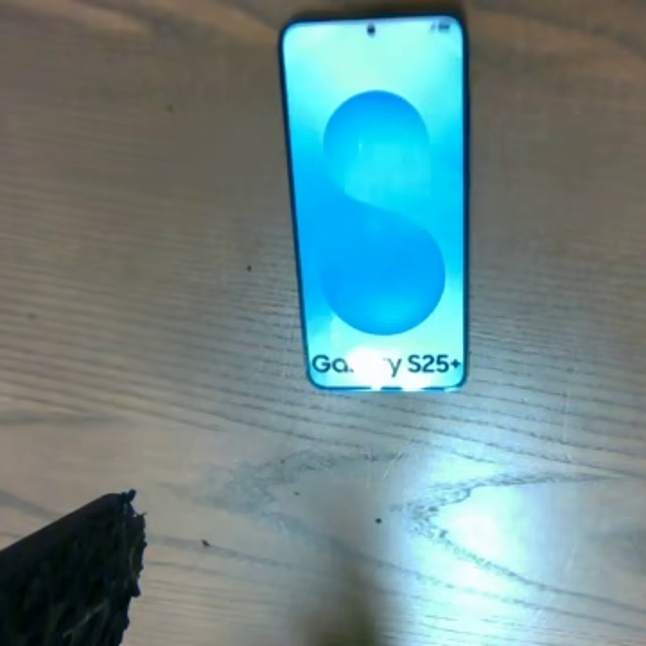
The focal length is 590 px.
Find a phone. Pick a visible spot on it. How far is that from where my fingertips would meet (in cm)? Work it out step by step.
Where the fingertips would meet: at (400, 530), depth ≈ 9.5 cm
Phone: at (375, 108), depth ≈ 23.5 cm
Ahead = object depth - fingertip depth = 23.5 - 9.5 = 14.0 cm
Right of the fingertips ≈ -1.1 cm
Down from the fingertips ≈ -12.1 cm
Straight-line distance = sqrt(ahead^2 + right^2 + down^2) = sqrt(14.0^2 + (-1.1)^2 + (-12.1)^2) = 18.5 cm
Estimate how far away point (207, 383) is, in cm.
28.5
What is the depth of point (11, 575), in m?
0.07
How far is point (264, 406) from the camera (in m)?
0.29
